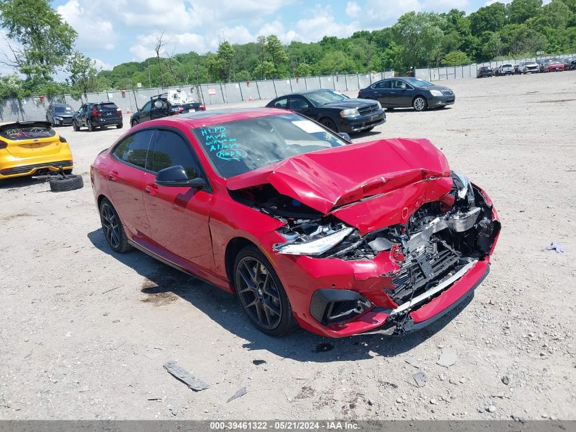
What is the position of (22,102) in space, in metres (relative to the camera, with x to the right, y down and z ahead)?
(-24.86, -10.58, 43.19)

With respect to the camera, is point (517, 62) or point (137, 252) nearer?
point (137, 252)

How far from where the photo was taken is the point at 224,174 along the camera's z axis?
402cm

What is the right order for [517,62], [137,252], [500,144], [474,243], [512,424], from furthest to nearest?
[517,62]
[500,144]
[137,252]
[474,243]
[512,424]

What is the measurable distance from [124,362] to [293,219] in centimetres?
175

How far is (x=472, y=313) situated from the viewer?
373 cm

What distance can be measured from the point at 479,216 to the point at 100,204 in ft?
15.6

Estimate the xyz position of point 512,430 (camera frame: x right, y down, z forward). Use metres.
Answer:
(1.23, 1.18, 2.54)

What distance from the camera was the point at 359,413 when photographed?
2.80 m

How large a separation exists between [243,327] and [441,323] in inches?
63.7

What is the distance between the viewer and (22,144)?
11.1 metres

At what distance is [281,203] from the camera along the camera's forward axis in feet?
11.8

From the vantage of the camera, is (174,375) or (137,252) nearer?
(174,375)

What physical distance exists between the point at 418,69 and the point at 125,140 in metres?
66.6

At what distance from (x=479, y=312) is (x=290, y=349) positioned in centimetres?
156

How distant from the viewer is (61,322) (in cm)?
441

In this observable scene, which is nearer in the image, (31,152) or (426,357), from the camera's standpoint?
(426,357)

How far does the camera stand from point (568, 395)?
2.73 meters

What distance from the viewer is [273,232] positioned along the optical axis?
329 centimetres

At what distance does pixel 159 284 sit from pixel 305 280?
8.12 feet

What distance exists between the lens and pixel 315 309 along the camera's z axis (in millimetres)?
3119

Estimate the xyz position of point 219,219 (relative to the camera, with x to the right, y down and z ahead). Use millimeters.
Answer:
(-569, 28, 3814)

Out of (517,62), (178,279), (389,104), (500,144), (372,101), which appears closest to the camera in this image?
(178,279)
